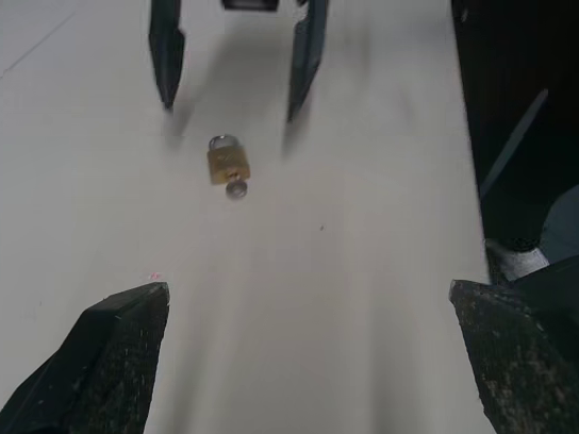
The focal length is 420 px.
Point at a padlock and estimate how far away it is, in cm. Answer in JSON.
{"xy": [229, 164], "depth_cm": 24.5}
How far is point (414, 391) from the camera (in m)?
0.171
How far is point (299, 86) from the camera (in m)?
0.238
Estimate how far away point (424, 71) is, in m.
0.315
